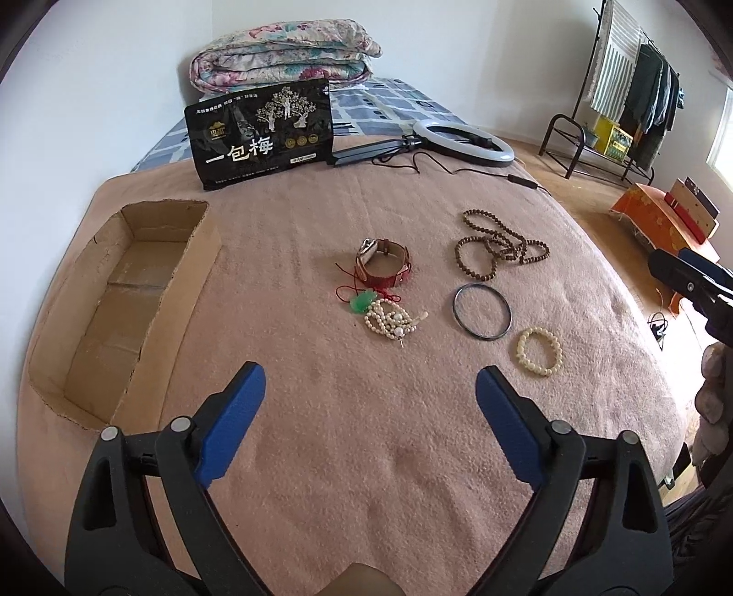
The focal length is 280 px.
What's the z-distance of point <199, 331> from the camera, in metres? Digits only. 0.237
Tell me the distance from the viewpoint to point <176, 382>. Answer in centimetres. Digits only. 20.2
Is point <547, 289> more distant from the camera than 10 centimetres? Yep.
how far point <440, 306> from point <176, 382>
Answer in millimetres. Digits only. 266
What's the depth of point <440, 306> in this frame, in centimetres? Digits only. 28.0
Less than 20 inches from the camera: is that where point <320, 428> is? Yep.
